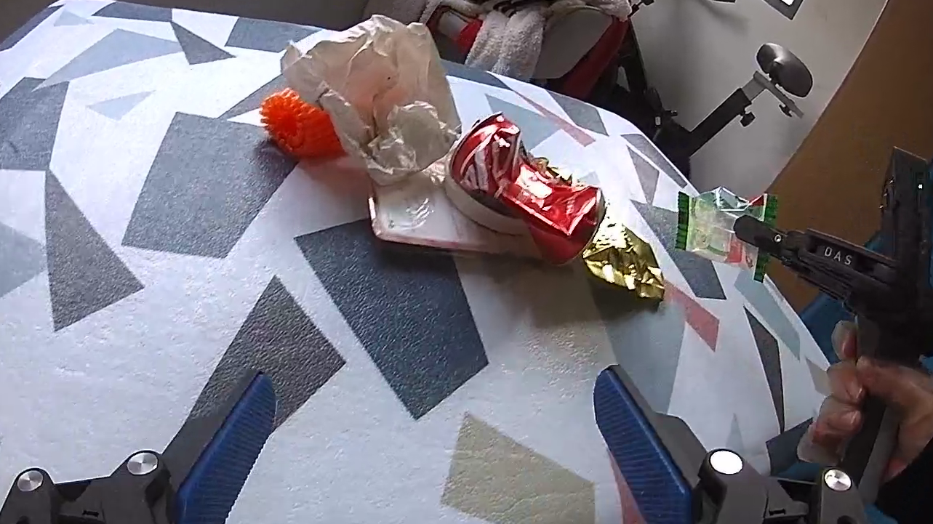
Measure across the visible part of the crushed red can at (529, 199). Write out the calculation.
Real size ≈ 9.7 cm
Edge pixels: (457, 143), (587, 244)
Apparent size = sqrt((587 - 457)^2 + (244 - 143)^2) = 165 px
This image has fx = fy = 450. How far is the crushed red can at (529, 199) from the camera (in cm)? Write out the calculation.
Distance from the camera = focal length * real size / apparent size = 450 * 9.7 / 165 = 26.5 cm
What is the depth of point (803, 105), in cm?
99.1
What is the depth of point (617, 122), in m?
0.67
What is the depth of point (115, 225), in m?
0.21
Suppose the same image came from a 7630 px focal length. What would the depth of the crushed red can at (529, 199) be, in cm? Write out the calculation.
Distance from the camera = focal length * real size / apparent size = 7630 * 9.7 / 165 = 448.6 cm
